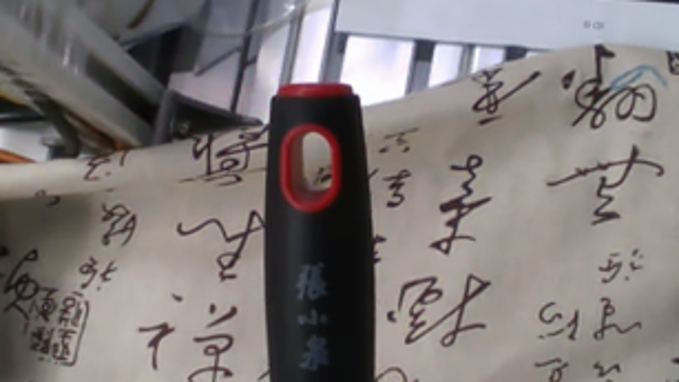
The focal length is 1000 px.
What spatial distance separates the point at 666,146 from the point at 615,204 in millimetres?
31

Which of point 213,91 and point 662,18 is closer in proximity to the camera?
point 662,18

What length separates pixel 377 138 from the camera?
41.6 centimetres

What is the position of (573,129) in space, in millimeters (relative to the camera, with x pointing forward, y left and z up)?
(420, -98, 26)

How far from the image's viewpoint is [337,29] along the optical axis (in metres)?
0.454

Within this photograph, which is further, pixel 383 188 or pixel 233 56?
pixel 233 56

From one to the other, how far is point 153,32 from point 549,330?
0.703 ft

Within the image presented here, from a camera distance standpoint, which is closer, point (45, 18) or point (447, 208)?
point (45, 18)

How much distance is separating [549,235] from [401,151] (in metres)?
0.071

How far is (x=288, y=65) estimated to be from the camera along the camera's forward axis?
0.455 m

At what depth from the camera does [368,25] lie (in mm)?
452

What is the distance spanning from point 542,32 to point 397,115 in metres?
0.079

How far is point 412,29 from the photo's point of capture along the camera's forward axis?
448 millimetres

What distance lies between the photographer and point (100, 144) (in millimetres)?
415

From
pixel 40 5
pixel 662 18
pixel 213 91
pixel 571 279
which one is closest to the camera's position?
pixel 40 5

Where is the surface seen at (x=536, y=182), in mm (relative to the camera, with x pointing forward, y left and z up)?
(418, -82, 4)

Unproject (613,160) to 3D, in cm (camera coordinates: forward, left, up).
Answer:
(41.5, -11.4, 1.3)

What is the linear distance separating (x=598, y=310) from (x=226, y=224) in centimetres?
16.1

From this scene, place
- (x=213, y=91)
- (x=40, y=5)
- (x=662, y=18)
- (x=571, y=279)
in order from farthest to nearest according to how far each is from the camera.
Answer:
(x=213, y=91), (x=662, y=18), (x=571, y=279), (x=40, y=5)

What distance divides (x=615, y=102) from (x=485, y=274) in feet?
0.296

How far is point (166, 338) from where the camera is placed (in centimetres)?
42.5

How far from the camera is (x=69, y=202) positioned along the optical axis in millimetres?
450

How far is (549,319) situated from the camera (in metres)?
0.397
